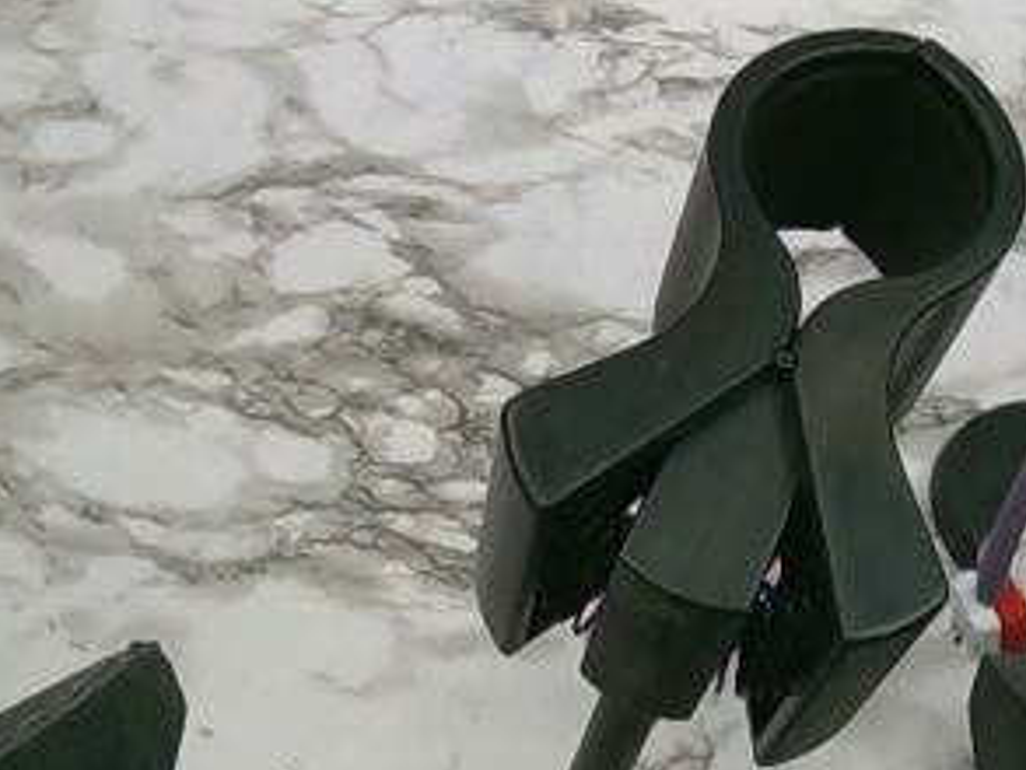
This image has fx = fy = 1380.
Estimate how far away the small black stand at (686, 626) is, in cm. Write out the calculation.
Actual size ≈ 4.9 cm
Edges: (487, 506), (841, 719)
Size in pixels = sqrt((841 - 487)^2 + (719 - 506)^2) = 413 px
Distance from the camera = focal length * actual size / size in pixels = 1380 * 4.9 / 413 = 16.4 cm
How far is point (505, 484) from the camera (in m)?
0.153
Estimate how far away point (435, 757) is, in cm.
47.0
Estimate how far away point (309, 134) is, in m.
0.617
